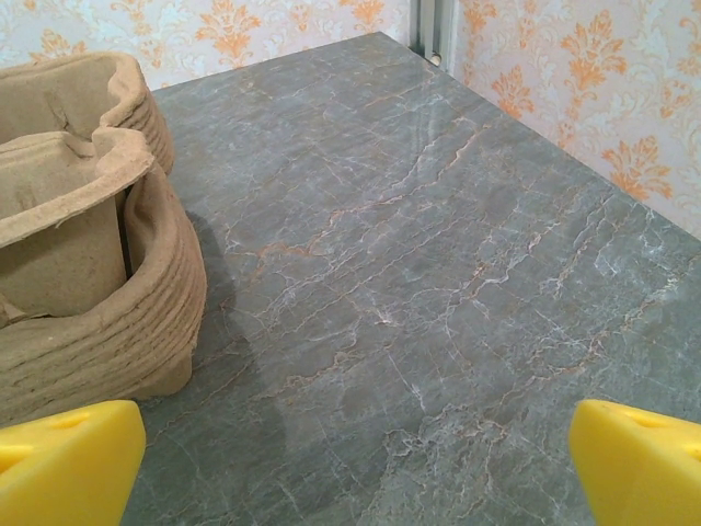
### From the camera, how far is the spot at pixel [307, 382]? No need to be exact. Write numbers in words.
one hundred eighty-five millimetres

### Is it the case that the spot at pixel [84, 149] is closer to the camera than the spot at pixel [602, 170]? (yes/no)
yes

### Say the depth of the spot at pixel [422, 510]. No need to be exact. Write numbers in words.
one hundred forty-eight millimetres

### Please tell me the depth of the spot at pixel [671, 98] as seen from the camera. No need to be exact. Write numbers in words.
two hundred sixty-eight millimetres

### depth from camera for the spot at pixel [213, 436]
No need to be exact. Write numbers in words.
one hundred seventy-two millimetres

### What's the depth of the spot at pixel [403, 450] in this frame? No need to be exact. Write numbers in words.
one hundred sixty-two millimetres

